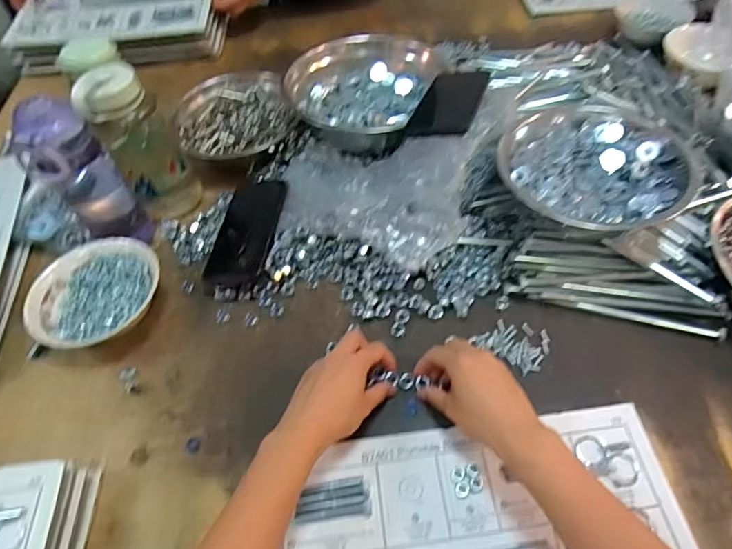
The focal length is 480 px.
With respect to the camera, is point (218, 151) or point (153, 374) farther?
point (218, 151)

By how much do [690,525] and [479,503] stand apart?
0.189m

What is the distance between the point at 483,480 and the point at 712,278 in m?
0.366

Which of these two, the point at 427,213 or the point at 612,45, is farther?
the point at 612,45

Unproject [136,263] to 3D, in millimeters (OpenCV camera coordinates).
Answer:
(-286, -14, 619)

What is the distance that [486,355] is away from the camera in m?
0.465

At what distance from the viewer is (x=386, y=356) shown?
0.509 m

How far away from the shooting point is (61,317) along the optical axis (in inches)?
23.24

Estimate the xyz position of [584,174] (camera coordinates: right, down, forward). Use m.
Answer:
(0.260, -0.120, 0.562)

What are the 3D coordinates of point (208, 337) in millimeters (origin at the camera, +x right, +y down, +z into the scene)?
(-188, 76, 590)

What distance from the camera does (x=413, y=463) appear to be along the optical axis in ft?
1.566

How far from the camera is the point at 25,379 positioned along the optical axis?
23.07 inches

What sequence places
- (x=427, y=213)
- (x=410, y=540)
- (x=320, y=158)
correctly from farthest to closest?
1. (x=320, y=158)
2. (x=427, y=213)
3. (x=410, y=540)

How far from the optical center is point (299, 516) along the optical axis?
1.479 ft

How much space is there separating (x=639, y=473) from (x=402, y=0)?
1.011 metres

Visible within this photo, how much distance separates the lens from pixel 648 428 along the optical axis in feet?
1.582

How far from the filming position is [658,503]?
433 mm

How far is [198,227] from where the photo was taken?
68.5cm

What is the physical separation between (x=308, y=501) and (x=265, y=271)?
276 mm

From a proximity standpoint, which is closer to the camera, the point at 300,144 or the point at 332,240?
the point at 332,240

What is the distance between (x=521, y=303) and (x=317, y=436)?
0.300 m

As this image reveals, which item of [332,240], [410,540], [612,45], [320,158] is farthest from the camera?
[612,45]

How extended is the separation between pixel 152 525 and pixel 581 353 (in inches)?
18.61
